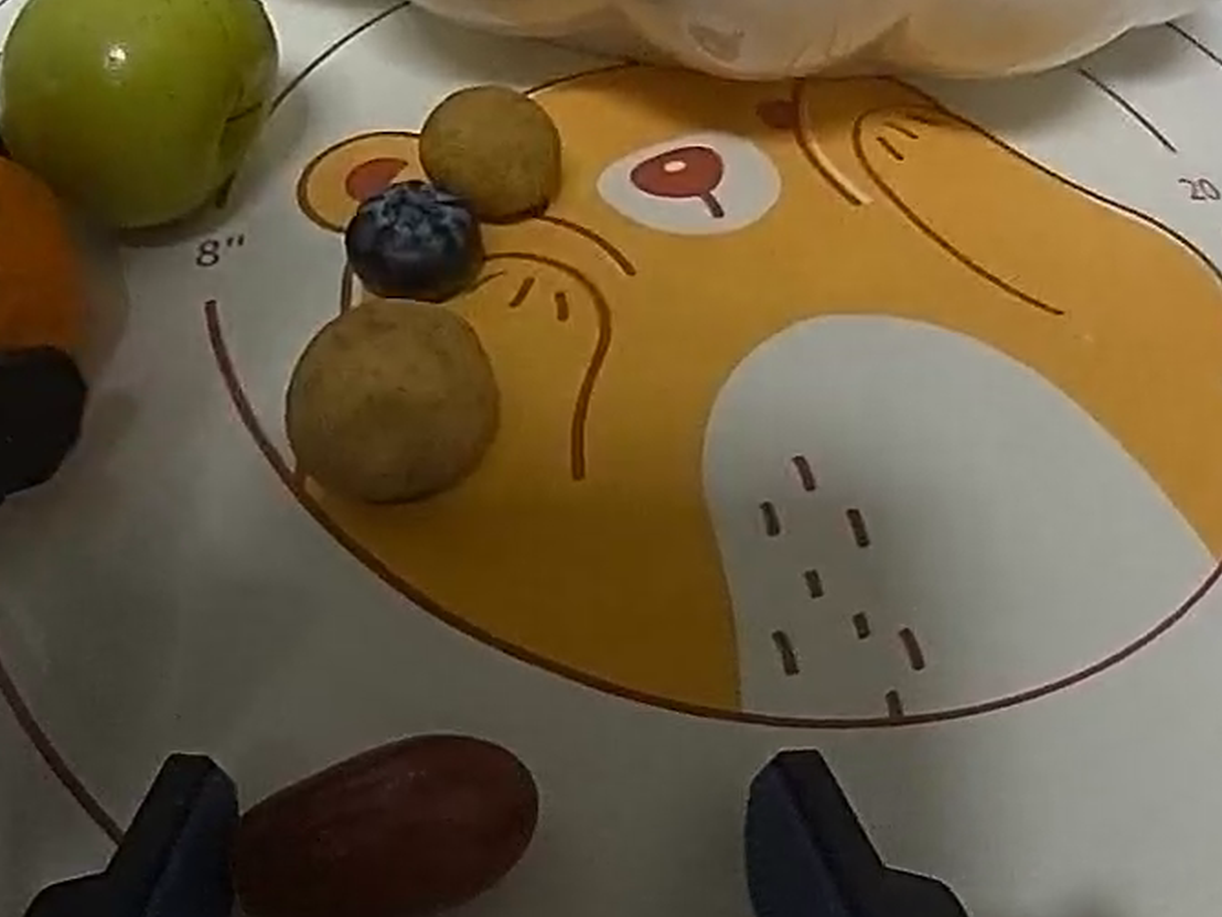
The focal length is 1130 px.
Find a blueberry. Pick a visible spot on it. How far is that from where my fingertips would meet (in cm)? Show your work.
Where the fingertips would meet: at (498, 790), depth ≈ 12.9 cm
Blueberry: at (418, 240), depth ≈ 16.9 cm
Ahead = object depth - fingertip depth = 16.9 - 12.9 = 4.0 cm
Right of the fingertips ≈ -1.2 cm
Down from the fingertips ≈ -7.3 cm
Total distance = √(ahead² + right² + down²) = √(4.0² + (-1.2)² + (-7.3)²) = 8.4 cm
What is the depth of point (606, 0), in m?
0.17
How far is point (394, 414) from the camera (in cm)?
14.0
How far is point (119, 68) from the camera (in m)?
0.16
